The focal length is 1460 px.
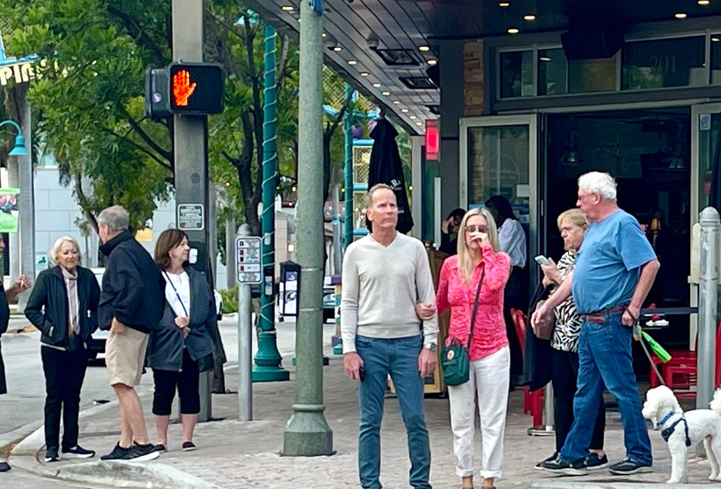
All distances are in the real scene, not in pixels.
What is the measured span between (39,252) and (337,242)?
27.8 metres

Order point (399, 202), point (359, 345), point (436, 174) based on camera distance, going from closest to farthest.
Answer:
point (359, 345) → point (399, 202) → point (436, 174)

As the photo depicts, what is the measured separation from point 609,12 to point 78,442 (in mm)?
6521

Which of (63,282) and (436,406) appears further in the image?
(436,406)

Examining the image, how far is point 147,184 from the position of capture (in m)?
37.5

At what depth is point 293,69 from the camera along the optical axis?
789 inches

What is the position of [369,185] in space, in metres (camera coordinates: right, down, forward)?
(0.11, -0.73, 18.13)

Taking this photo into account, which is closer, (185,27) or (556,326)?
(556,326)

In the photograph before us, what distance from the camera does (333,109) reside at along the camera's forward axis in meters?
27.3

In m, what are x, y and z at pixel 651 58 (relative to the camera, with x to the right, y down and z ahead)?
(3.00, -1.92, 15.17)

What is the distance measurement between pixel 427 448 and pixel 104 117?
9340mm

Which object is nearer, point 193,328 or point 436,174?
point 193,328

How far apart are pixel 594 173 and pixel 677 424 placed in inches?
69.7

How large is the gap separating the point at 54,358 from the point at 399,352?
379 centimetres

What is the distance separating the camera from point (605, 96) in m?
15.3

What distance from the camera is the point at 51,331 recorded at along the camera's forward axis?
1133cm

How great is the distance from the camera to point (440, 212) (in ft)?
55.1

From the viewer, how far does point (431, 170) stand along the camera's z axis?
83.2 feet

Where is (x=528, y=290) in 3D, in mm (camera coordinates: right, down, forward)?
(1747, 483, 15250)

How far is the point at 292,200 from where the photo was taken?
123ft

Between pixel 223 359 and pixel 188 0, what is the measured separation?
203 inches

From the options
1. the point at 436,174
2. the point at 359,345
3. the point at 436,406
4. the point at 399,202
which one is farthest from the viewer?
the point at 436,174

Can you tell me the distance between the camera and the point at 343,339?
8773 millimetres
